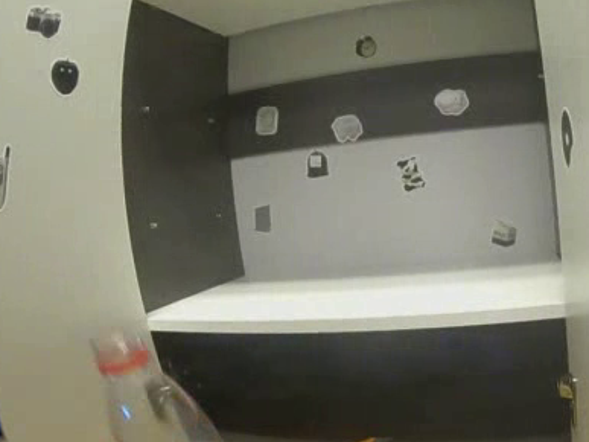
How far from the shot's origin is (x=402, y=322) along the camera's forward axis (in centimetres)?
44.9

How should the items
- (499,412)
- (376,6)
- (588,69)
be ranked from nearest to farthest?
(588,69)
(499,412)
(376,6)

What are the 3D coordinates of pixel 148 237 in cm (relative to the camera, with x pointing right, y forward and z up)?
(-18.4, 58.7, -2.1)

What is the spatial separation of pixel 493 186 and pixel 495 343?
29.3cm

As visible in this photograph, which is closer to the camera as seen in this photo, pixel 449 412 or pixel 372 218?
pixel 449 412

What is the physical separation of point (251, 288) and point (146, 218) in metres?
0.21

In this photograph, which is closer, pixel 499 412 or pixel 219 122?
pixel 499 412

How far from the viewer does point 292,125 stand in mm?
790

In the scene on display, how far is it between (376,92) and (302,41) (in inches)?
6.53

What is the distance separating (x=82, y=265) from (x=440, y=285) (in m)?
0.41

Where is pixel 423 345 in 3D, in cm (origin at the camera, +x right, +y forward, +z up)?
(20.6, 76.5, -23.5)

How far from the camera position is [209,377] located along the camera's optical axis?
2.221ft

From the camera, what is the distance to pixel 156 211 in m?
0.61

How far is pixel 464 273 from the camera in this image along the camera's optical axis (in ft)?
2.07

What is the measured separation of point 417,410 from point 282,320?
0.31 meters

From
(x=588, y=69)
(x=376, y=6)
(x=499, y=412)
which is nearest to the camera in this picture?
(x=588, y=69)

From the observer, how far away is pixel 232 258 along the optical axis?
78.8 centimetres

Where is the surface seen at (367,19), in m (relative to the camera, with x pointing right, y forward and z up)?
(0.093, 0.726, 0.368)

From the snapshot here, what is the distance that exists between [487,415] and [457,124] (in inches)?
19.36

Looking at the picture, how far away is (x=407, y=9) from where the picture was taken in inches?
27.60

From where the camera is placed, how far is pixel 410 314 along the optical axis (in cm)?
44.5

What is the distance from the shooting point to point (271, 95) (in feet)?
2.62

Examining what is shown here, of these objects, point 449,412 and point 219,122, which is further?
point 219,122
